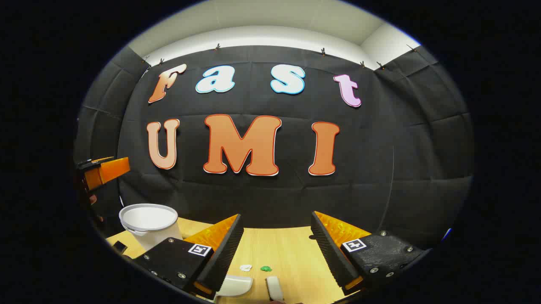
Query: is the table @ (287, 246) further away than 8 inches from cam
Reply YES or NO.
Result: YES
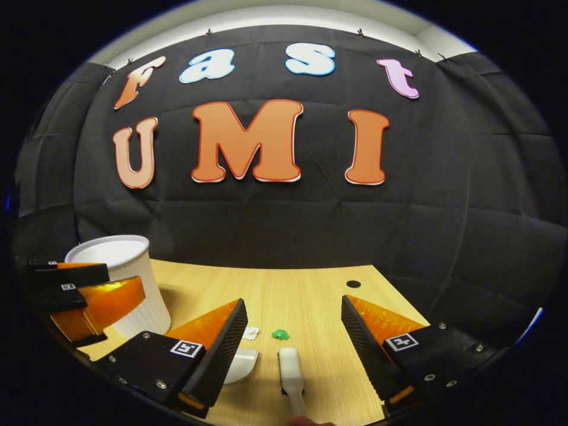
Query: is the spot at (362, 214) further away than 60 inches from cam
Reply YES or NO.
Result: NO
